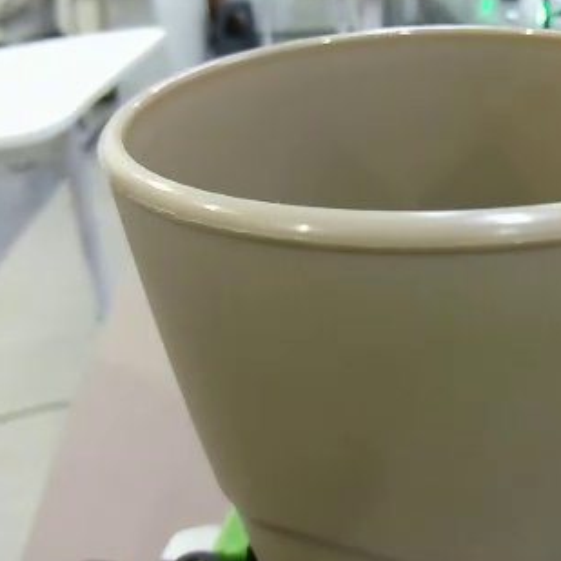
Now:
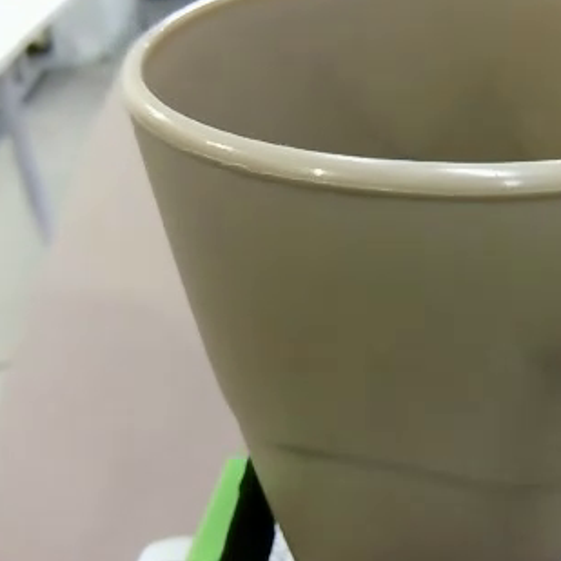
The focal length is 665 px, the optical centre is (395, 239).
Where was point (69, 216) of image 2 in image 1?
[127, 289]
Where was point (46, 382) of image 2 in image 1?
[96, 450]
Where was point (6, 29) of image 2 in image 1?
[73, 86]
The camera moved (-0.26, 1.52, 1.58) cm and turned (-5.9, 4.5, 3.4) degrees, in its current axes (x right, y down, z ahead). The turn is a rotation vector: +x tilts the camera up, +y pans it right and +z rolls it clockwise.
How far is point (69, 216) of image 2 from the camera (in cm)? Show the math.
Same point in image 1: (127, 289)
Lens distortion: too large to triangulate
Estimated depth ≈ 34.5 cm
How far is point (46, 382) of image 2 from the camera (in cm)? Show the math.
Same point in image 1: (96, 450)
Lens distortion: too large to triangulate
Estimated depth ≈ 24.3 cm
